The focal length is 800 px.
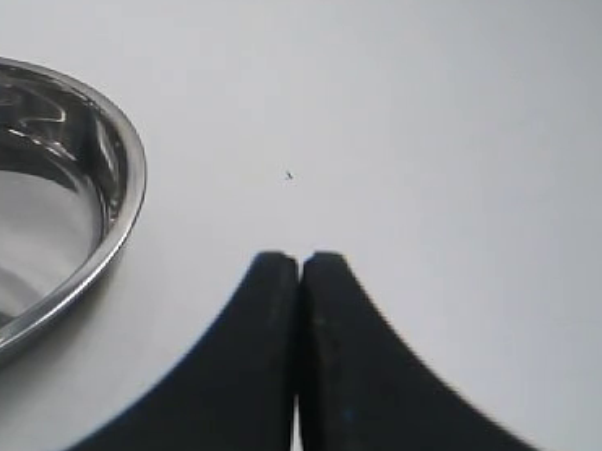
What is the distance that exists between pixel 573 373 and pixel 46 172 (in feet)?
0.86

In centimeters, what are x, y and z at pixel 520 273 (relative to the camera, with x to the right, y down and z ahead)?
(10.3, 2.2, 38.5)

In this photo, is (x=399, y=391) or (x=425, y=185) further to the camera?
(x=425, y=185)

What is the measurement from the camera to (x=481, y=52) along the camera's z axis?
1.818ft

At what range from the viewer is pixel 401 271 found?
379 millimetres

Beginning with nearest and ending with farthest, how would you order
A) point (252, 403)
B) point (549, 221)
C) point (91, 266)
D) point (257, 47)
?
point (252, 403) < point (91, 266) < point (549, 221) < point (257, 47)

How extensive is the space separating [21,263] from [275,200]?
0.12m

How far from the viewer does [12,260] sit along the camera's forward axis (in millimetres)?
359

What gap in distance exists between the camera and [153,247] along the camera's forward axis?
376 mm

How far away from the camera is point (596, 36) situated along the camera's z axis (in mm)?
584

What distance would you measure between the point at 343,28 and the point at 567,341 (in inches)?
11.77

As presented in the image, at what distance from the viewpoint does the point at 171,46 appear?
1.729ft

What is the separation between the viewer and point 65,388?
1.025 ft

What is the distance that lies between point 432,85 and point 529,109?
6.2cm

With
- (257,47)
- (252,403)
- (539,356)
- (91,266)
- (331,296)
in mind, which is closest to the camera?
(252,403)

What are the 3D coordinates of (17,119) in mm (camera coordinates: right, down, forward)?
(-147, -55, 411)

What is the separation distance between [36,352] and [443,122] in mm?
271

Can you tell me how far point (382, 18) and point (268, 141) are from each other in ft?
0.62

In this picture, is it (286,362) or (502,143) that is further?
(502,143)

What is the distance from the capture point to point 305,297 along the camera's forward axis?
105 mm

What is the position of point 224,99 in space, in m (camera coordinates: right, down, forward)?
(-0.047, -0.076, 0.481)

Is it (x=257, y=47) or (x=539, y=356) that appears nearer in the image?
(x=539, y=356)

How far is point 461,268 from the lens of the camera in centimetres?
38.3
